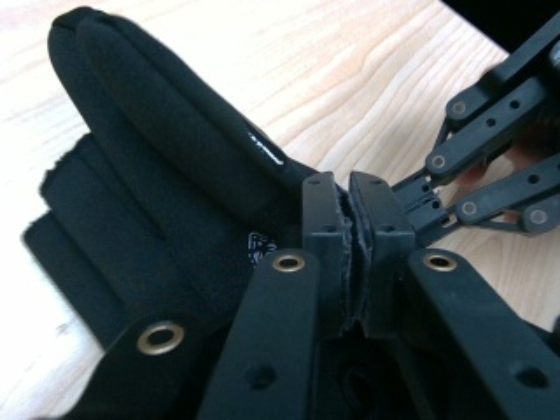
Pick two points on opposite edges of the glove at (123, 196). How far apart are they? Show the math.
Actual span ≈ 8.1 cm
Edge pixels: (55, 279), (213, 89)
Span in pixels = √((213 − 55)² + (279 − 89)²) = 247 px
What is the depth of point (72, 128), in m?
0.159
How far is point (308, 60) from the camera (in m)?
0.233
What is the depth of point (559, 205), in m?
0.127
